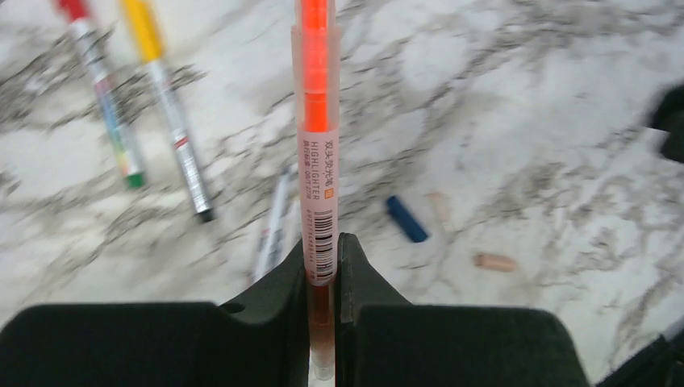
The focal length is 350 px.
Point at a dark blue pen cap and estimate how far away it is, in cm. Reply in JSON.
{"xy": [398, 211], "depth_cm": 25.8}
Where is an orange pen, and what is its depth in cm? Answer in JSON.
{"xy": [314, 30], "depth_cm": 6.9}
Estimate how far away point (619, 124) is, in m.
0.333
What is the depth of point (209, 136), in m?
0.229
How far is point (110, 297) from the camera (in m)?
0.213
